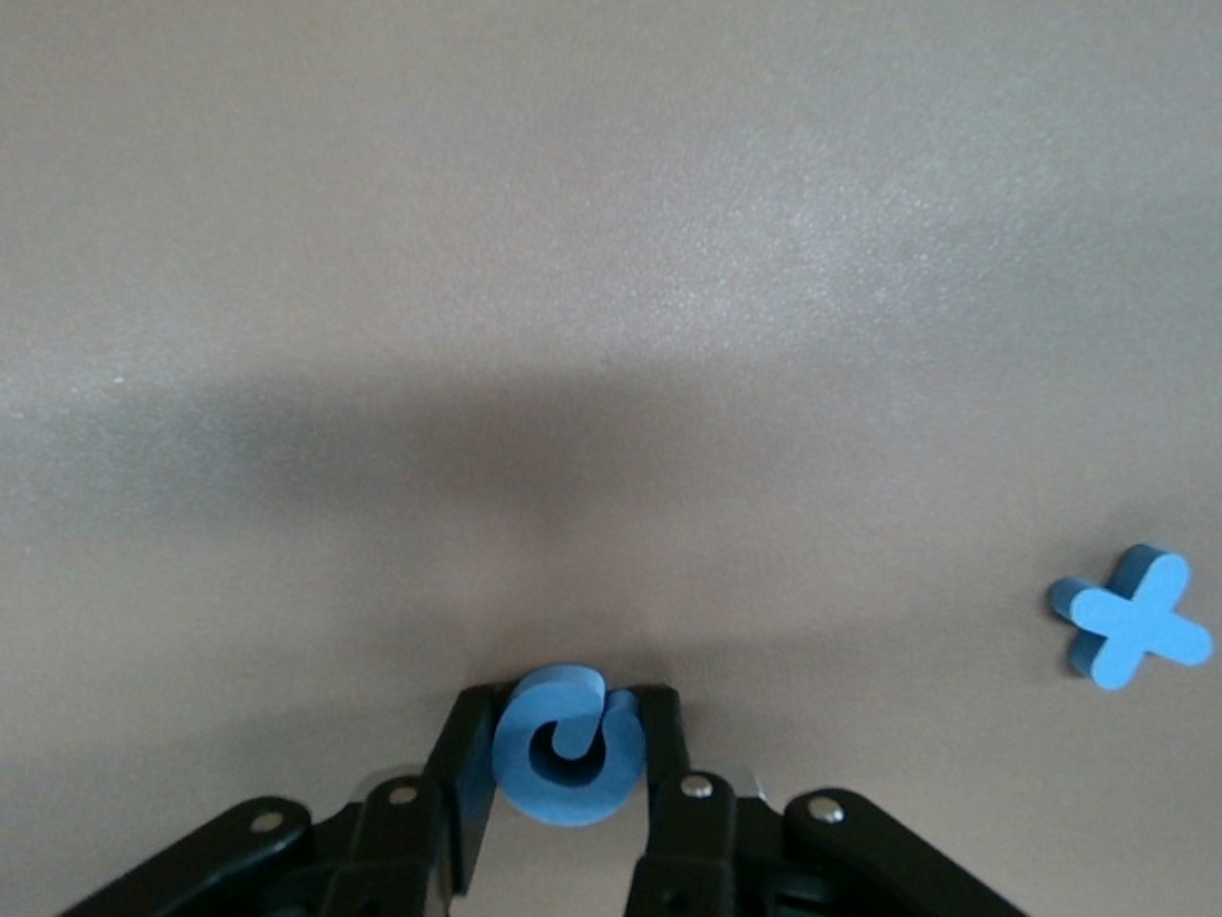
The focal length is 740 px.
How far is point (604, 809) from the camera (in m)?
0.149
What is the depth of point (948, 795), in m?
0.158
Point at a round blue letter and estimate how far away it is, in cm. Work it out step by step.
Location: (566, 751)
Edge pixels: (568, 665), (568, 826)
Apparent size = 826 − 665 = 161 px
Real size ≈ 3.3 cm
Depth = focal length × real size / apparent size = 740 × 3.3 / 161 = 15.2 cm
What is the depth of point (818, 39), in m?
0.136
